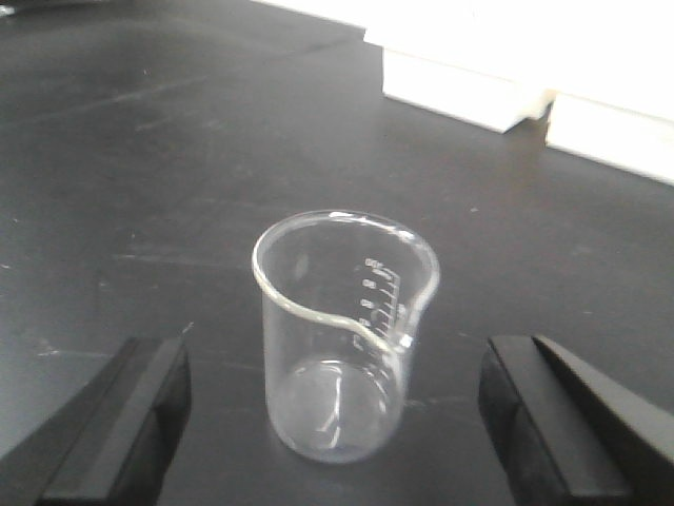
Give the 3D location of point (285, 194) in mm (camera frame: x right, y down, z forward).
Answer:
(-32, -27, 335)

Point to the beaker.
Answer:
[341,338]

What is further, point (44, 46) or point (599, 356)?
point (44, 46)

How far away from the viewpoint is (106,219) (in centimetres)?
30.4

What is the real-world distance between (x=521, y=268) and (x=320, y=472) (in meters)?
0.160

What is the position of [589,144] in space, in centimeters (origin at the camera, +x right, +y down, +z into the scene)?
(19.0, -6.8, 39.3)

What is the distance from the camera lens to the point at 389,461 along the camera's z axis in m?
0.186

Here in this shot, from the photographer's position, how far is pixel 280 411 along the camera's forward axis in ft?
0.600

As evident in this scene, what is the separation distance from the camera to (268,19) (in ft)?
2.362

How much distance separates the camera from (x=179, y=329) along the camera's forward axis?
23.3 cm

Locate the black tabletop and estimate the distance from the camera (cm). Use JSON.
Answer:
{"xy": [158, 180], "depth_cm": 34.3}

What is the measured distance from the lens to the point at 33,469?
0.221ft

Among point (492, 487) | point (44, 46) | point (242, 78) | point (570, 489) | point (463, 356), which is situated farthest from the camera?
point (44, 46)

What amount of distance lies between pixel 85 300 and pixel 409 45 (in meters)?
0.330

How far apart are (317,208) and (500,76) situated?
195mm

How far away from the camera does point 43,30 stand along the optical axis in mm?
636

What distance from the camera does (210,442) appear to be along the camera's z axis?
187mm

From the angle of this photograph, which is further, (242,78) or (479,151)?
(242,78)
